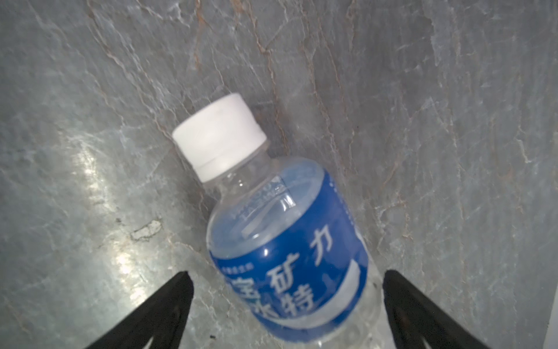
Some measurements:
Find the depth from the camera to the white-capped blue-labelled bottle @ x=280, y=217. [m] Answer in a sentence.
In camera coordinates, the white-capped blue-labelled bottle @ x=280, y=217 has a depth of 0.069 metres.
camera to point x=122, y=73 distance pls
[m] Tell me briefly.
Point x=122, y=73 lies at roughly 0.092 metres from the camera.
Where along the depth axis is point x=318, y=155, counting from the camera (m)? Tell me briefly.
The camera's distance to point x=318, y=155 comes out to 0.131 metres.
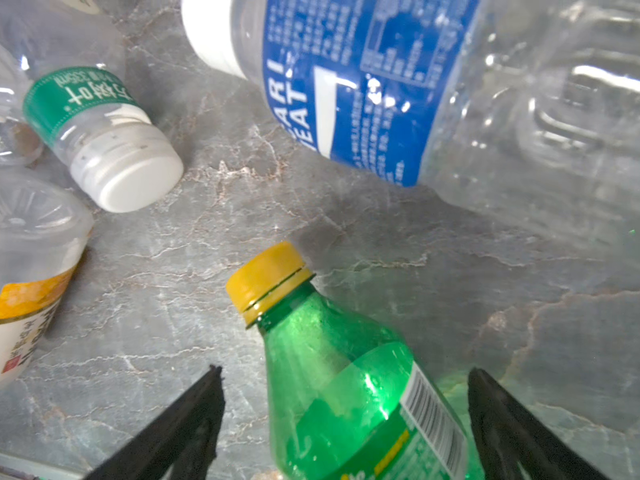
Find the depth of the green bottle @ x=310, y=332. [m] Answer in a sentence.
In camera coordinates, the green bottle @ x=310, y=332 has a depth of 0.092 metres.
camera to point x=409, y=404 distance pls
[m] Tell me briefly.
Point x=409, y=404 lies at roughly 0.081 metres from the camera.
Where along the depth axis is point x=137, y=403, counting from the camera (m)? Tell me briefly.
The camera's distance to point x=137, y=403 comes out to 0.193 metres.
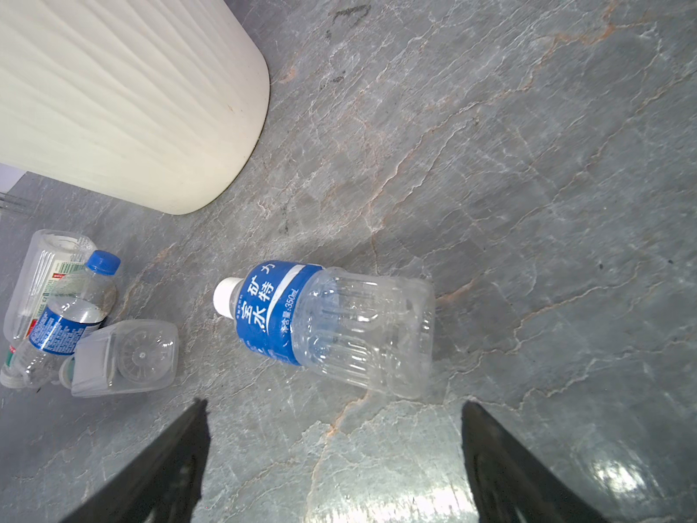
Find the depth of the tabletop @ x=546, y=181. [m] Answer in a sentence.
In camera coordinates, the tabletop @ x=546, y=181 has a depth of 0.186 metres.
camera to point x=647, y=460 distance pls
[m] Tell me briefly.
Point x=647, y=460 lies at roughly 0.147 metres from the camera.
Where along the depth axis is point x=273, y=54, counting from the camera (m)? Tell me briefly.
The camera's distance to point x=273, y=54 comes out to 0.324 metres.
